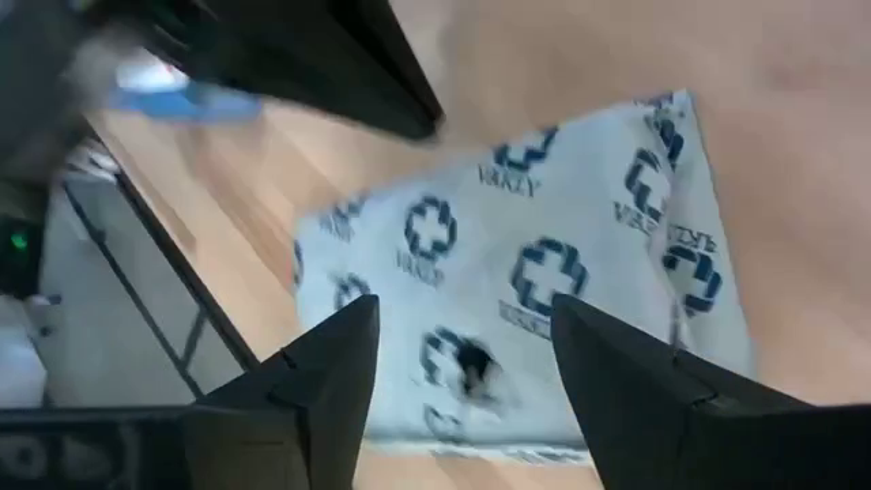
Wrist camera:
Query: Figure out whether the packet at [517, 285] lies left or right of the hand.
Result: right
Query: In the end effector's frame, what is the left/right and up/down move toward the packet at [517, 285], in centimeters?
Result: 2 centimeters to the right, then 2 centimeters down
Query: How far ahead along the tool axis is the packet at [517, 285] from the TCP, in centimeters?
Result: about 6 centimeters
